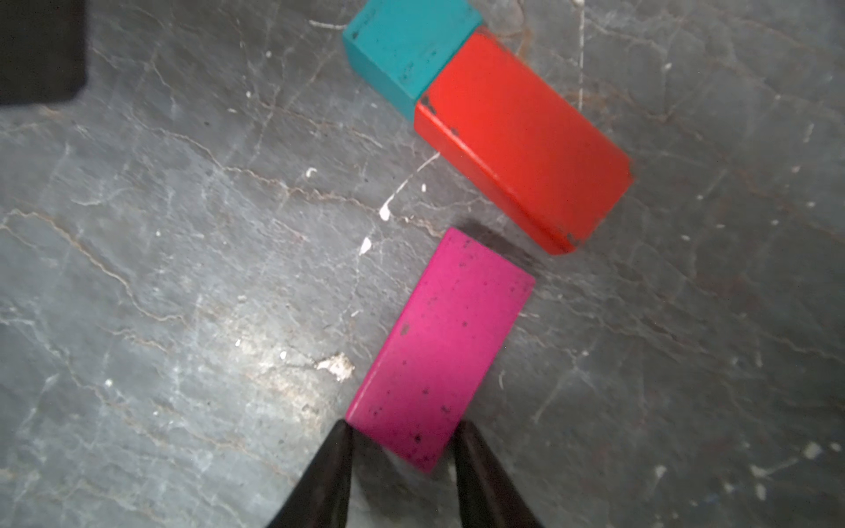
Query: Is the red block at (491, 116) found on the right side of the jaws from the camera's view?
Result: yes
Query: Going 20 millimeters along the direction the fingers point: short of the magenta block at (471, 294) still?
Result: no
Query: How far across, left or right, is the teal block at (403, 37) from the jaws in millimetres? Reply in plain English.
Result: Centering the tool tip on the teal block at (403, 37) calls for a sideways translation of 2 millimeters to the left.
